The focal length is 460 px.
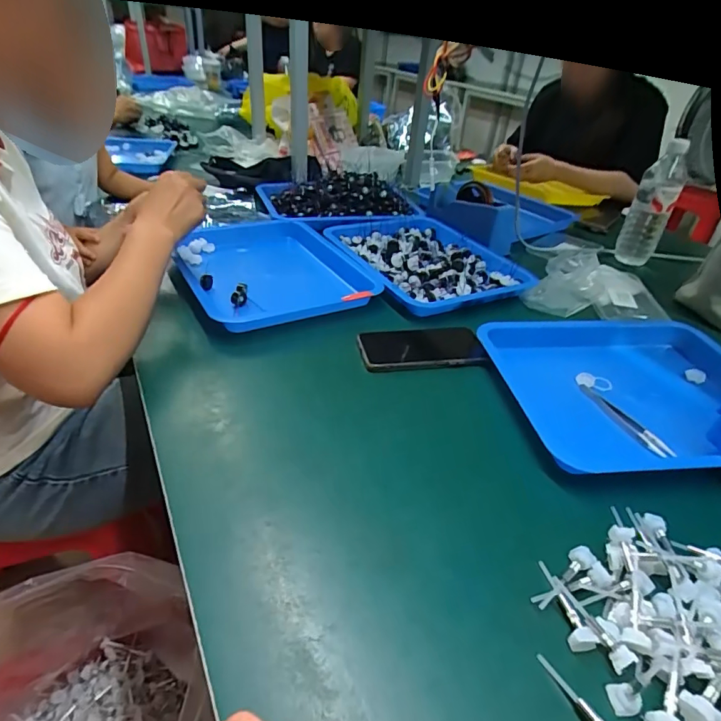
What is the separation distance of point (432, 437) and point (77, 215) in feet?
2.693

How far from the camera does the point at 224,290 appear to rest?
694 mm

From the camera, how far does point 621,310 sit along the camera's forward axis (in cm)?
75.2

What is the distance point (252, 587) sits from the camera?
1.116ft

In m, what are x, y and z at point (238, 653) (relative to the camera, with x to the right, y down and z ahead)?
(-0.080, 0.192, 0.301)

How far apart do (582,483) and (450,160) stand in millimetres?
1185

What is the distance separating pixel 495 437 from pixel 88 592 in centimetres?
55.7

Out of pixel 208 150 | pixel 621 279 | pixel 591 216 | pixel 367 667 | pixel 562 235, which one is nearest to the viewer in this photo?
pixel 367 667

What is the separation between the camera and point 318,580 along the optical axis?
1.151 feet

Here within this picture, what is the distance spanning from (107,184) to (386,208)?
583 mm

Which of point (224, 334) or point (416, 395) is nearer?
point (416, 395)

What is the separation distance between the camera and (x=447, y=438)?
491mm

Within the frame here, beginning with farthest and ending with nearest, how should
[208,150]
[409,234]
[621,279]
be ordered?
[208,150] > [409,234] > [621,279]

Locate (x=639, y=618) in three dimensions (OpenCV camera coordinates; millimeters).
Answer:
(196, 181, 323)

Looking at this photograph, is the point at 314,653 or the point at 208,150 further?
the point at 208,150

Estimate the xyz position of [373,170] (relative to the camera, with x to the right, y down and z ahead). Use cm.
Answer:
(3.0, -44.5, 107.8)

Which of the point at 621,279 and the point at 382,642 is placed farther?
the point at 621,279

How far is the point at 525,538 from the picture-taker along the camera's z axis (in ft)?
1.293

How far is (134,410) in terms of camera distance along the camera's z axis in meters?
0.655

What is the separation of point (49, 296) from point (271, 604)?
33.6 cm

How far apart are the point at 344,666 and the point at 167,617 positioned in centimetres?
48.1

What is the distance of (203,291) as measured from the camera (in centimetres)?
65.1

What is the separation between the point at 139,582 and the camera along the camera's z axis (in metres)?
0.563
